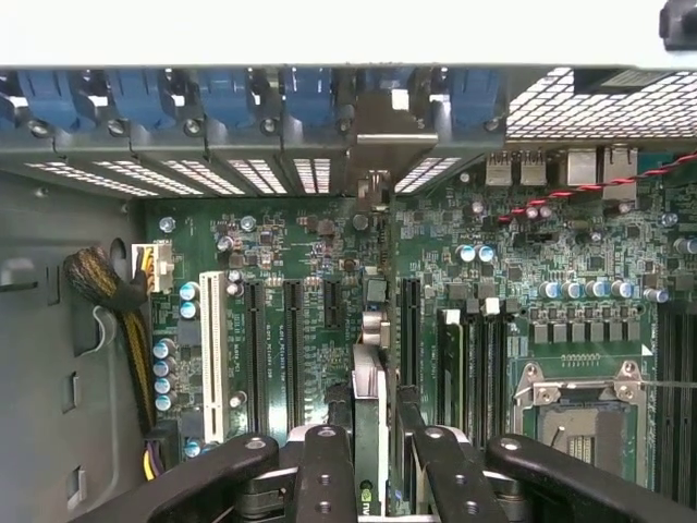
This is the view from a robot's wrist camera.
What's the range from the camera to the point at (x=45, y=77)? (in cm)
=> Around 9.9 cm
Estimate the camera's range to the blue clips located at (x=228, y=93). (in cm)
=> Around 10.2 cm
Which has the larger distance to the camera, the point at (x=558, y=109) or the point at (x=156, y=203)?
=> The point at (x=156, y=203)
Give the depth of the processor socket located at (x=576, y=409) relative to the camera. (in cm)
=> Around 23.3 cm
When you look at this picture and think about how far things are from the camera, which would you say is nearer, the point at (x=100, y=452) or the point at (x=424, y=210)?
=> The point at (x=100, y=452)
